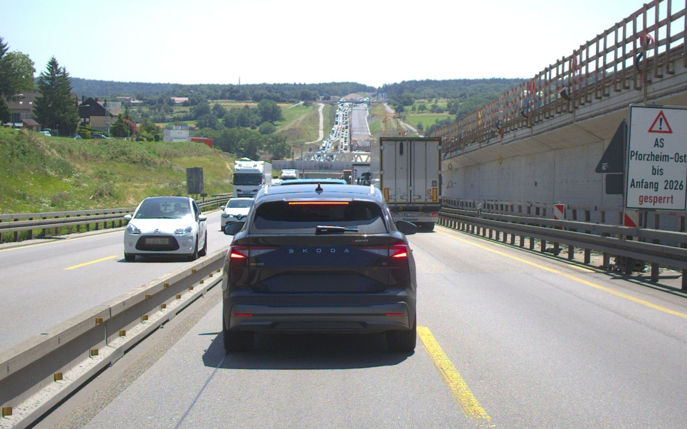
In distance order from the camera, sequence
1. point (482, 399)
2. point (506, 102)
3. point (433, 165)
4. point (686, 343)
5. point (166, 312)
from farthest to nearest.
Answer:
point (506, 102) → point (433, 165) → point (166, 312) → point (686, 343) → point (482, 399)

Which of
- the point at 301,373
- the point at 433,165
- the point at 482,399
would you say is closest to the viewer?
the point at 482,399

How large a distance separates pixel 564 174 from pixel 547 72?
4.77 meters

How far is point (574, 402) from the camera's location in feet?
30.5

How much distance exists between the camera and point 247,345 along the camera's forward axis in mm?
11588

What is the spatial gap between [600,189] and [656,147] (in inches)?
873

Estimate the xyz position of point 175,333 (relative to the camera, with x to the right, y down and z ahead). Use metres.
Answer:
(-1.84, 1.29, 13.86)

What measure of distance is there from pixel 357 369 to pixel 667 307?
7771mm

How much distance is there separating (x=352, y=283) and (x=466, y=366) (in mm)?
1238

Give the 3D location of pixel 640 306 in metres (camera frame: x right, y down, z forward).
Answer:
(4.07, 1.26, 17.44)

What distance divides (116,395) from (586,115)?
116 ft

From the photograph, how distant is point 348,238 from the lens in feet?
36.2

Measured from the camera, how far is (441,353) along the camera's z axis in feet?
39.5

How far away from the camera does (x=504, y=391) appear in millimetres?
9908

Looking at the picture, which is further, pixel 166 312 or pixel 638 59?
pixel 638 59

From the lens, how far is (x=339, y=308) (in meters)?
11.0

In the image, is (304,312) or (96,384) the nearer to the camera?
(96,384)

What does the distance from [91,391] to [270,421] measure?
1967 millimetres

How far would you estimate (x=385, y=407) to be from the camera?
29.5 ft

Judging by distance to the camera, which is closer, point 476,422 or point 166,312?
point 476,422

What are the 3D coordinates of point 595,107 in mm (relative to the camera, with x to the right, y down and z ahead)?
(8258, -3488, 41584)

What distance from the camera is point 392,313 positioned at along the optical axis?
35.9 feet

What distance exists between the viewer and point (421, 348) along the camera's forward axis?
11534 millimetres
